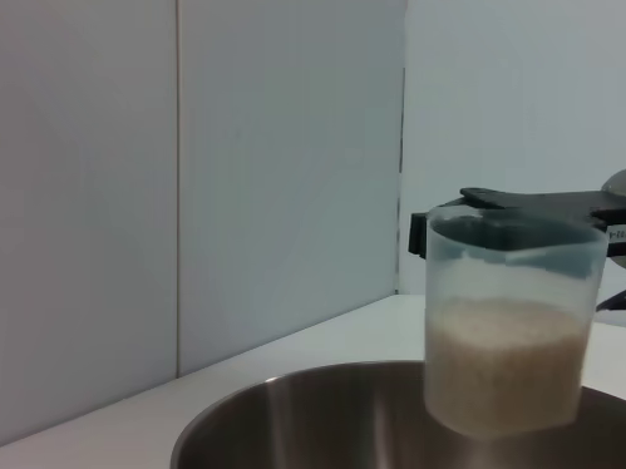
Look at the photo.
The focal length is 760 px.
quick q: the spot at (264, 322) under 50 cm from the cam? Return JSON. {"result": false}
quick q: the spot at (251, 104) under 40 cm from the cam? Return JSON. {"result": false}
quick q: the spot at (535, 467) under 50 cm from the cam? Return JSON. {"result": true}
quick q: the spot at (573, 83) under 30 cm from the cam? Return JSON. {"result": false}
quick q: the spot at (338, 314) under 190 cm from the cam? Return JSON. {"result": true}
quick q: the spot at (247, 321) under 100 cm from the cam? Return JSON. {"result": true}
